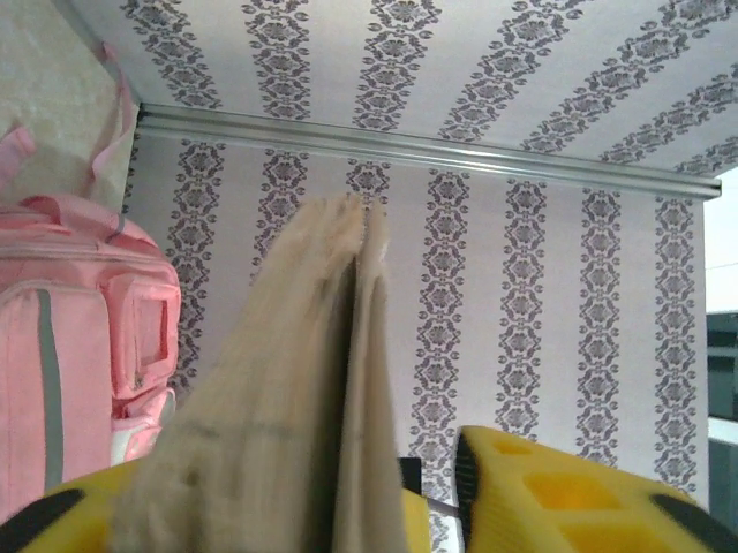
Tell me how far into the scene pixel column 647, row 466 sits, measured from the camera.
73.1 centimetres.

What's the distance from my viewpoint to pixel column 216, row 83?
62.3 centimetres.

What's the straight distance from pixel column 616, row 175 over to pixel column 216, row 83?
65.7 centimetres.

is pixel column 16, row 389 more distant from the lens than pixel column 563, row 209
Nope.

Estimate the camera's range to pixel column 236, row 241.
71.2 centimetres.

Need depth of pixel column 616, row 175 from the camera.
76.6 centimetres.

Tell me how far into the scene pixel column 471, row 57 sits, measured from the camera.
52.1 centimetres.

